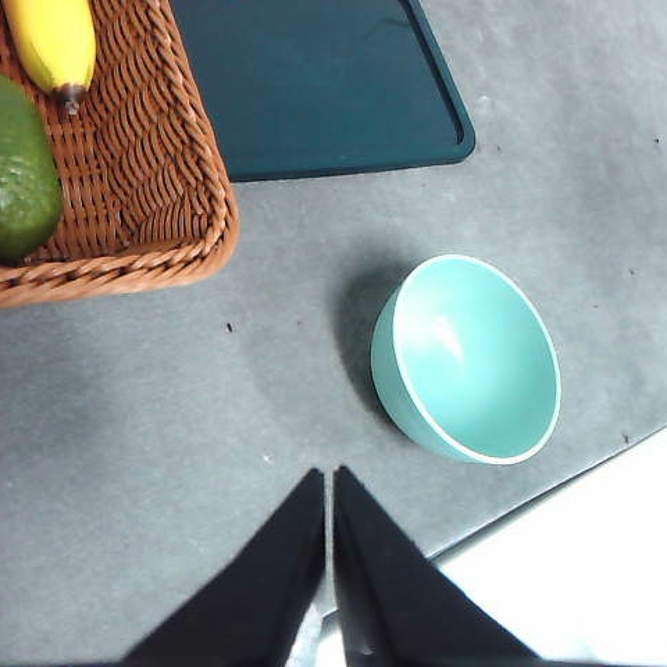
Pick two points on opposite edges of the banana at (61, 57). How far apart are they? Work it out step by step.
True span ≈ 3.4 cm
Edge pixels: (18, 57), (95, 57)
Span in the image = 95 - 18 = 77 px
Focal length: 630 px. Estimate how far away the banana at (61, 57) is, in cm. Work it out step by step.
Depth = focal length · true span / span in the image = 630 · 3.4 / 77 = 27.8 cm
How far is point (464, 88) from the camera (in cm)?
52.4
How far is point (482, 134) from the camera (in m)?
0.52
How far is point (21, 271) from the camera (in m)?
0.23
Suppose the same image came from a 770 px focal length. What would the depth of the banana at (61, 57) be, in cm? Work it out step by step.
Depth = focal length · true span / span in the image = 770 · 3.4 / 77 = 34.0 cm
